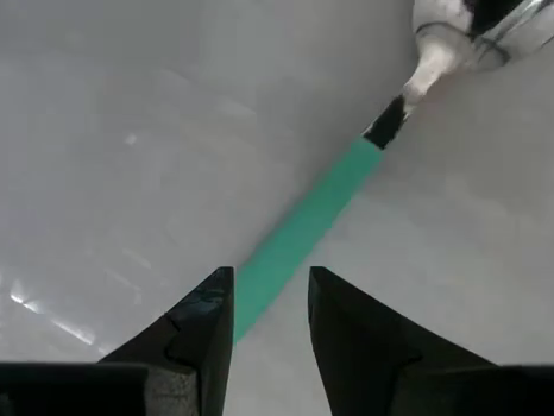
In which direction, rightward or leftward from the camera, would a sideways sweep of the teal handle near (x=264, y=273) bring it into contact with the spoon near (x=476, y=35)?

Rightward.

Starting at the camera, which would the arm touch after the shorter straight move, the spoon near (x=476, y=35) or the teal handle near (x=264, y=273)?

The spoon.

Suppose a detector swapped the horizontal pixel positions of the spoon near (x=476, y=35) and the teal handle near (x=264, y=273), with x growing rightward. Would the x-value it gives the spoon near (x=476, y=35) be too small or too large?

Too small.

